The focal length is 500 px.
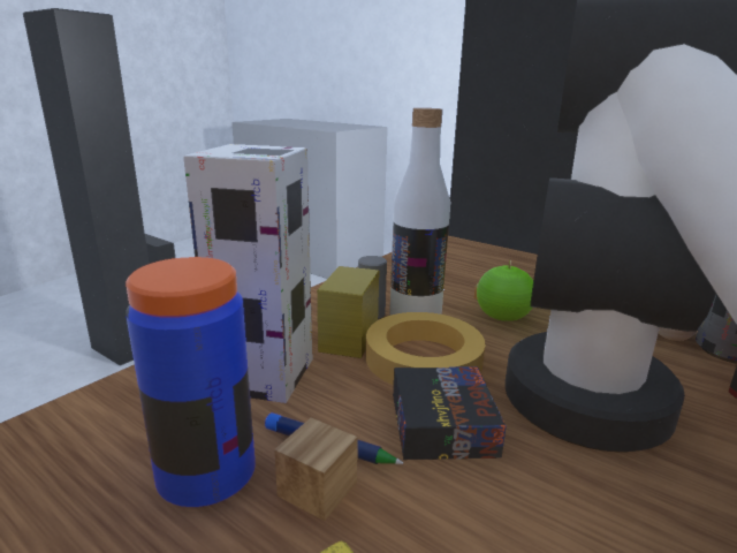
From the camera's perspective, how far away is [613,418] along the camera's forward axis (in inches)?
14.32

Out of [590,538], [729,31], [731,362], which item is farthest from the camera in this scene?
[731,362]

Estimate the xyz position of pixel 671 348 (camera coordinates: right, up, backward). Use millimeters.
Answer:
(319, -76, -529)

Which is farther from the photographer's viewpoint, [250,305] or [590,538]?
[250,305]

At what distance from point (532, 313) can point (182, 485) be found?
435 millimetres

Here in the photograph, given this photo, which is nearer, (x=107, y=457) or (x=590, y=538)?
(x=590, y=538)

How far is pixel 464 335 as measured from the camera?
49.4 cm

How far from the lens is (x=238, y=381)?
1.002ft

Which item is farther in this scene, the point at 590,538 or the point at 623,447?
the point at 623,447

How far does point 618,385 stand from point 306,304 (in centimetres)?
26.4

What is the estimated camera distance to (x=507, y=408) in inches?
16.75

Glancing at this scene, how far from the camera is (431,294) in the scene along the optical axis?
545 mm

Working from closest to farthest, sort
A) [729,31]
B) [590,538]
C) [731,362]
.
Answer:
[590,538]
[729,31]
[731,362]

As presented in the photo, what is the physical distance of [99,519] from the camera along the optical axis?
0.311 meters

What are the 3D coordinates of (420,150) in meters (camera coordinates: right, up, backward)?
(0.052, 0.126, -0.502)

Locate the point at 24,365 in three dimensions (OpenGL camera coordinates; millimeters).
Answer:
(-1302, -338, -1903)

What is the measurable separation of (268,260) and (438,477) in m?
0.198

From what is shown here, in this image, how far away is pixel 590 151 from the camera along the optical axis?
38.1 cm

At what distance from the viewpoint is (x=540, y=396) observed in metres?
0.389

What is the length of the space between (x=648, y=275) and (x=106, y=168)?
177.2 centimetres

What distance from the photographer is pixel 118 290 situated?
1833 mm

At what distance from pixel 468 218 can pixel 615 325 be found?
59.4 cm

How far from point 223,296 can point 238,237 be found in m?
0.105
